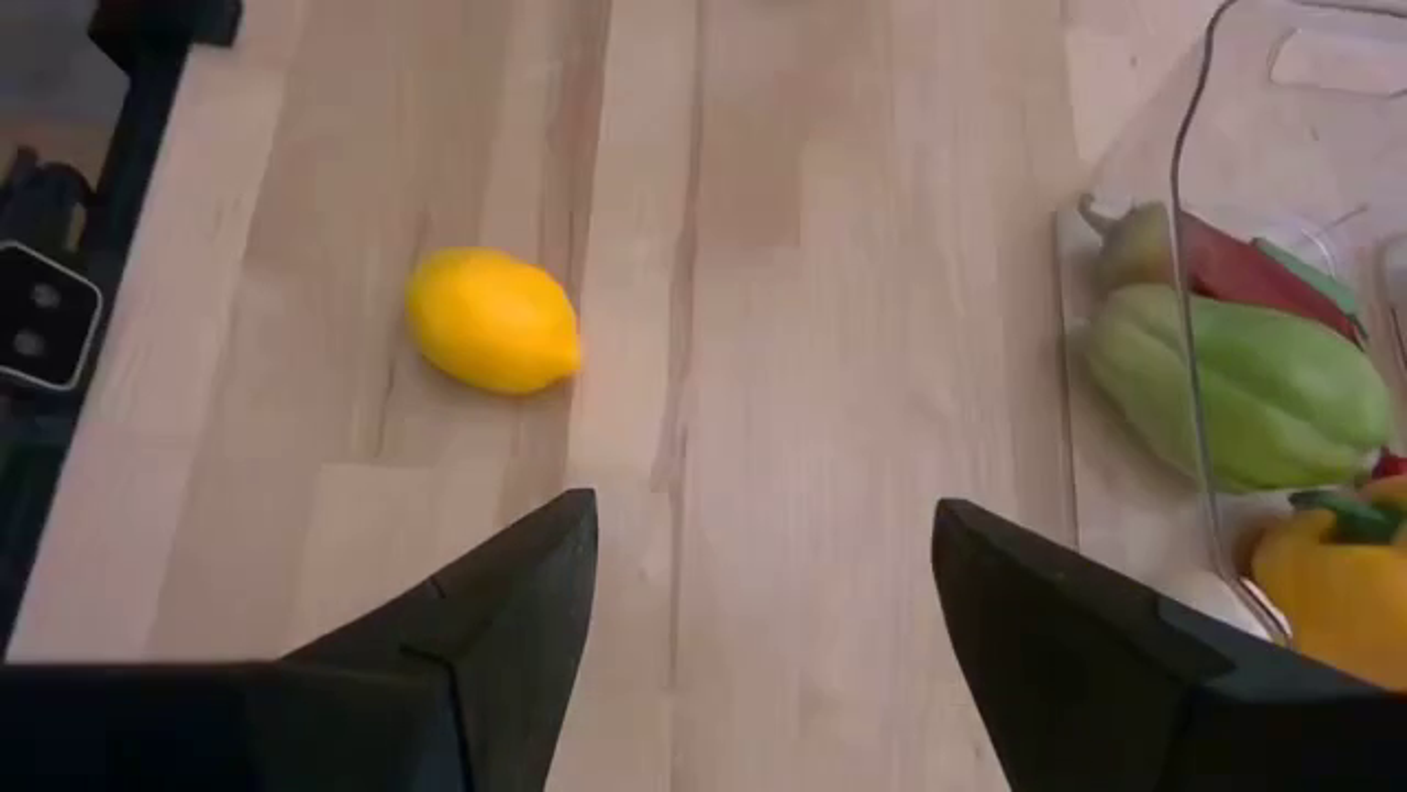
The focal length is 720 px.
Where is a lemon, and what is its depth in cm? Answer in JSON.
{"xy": [491, 315], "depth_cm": 24.9}
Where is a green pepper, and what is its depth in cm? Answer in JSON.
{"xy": [1291, 383], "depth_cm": 25.5}
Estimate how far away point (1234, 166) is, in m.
0.360
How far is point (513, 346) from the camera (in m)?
0.253
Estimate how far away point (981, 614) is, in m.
0.092
